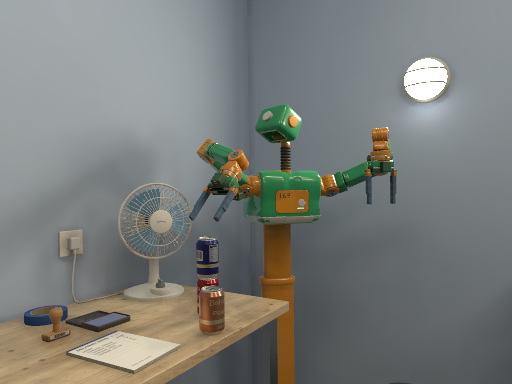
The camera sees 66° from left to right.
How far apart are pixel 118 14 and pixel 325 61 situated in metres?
1.02

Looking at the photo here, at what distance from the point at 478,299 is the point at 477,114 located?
784 mm

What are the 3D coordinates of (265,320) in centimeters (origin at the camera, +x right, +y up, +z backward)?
(2.8, -38.0, -116.1)

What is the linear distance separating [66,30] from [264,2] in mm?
1237

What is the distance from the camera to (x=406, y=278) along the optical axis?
1.82 metres

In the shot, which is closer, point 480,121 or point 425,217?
point 480,121

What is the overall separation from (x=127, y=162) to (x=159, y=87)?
14.63 inches

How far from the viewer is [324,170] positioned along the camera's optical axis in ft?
6.64

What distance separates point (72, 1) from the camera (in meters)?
1.33

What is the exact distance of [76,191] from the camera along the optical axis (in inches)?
52.55

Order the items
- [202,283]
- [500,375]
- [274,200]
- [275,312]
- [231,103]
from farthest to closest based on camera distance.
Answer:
[231,103] > [500,375] > [274,200] > [275,312] > [202,283]

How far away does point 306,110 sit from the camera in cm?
207.3

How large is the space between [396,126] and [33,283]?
1593 millimetres

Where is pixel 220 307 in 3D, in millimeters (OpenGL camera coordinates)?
(-91, -295, -1001)

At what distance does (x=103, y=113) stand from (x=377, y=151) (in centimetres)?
98.5

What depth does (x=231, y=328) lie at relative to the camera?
1.05 meters

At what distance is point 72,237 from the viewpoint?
4.264 ft

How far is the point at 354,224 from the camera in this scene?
6.376 feet

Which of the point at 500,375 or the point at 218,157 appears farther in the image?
the point at 500,375

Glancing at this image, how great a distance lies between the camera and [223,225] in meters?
2.05

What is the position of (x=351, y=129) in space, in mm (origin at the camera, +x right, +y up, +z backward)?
(474, 310, -1946)

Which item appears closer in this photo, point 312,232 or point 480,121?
point 480,121

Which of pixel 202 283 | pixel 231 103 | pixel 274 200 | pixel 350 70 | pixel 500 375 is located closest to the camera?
pixel 202 283
